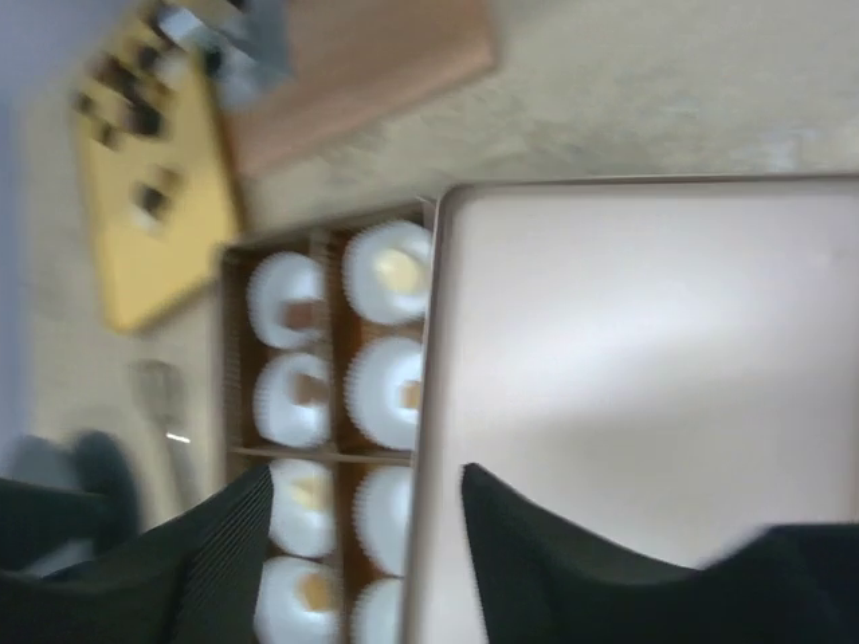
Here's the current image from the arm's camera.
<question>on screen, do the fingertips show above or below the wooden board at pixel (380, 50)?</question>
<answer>below</answer>
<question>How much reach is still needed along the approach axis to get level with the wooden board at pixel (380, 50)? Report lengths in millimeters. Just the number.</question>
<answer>366</answer>
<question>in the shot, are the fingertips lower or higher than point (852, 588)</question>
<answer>higher</answer>
